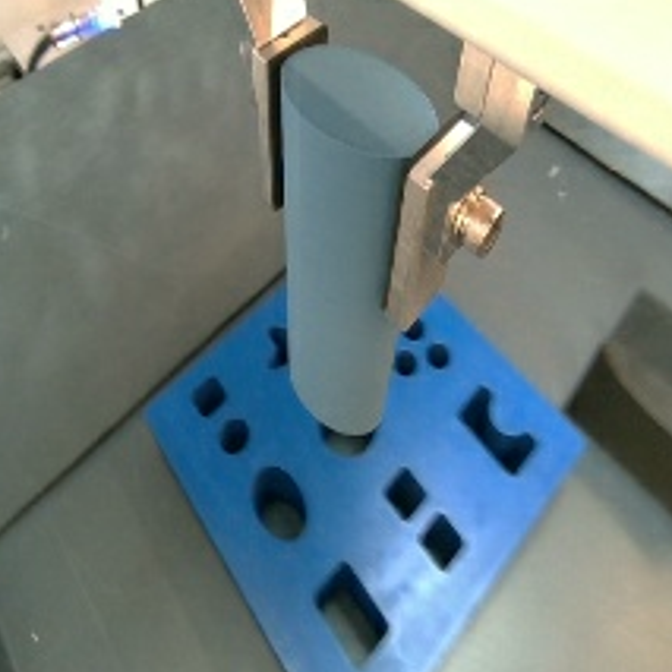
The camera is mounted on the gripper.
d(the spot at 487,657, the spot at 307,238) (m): 0.29
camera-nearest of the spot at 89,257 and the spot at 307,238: spot at 307,238
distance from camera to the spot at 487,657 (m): 0.34
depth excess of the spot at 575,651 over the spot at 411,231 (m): 0.22
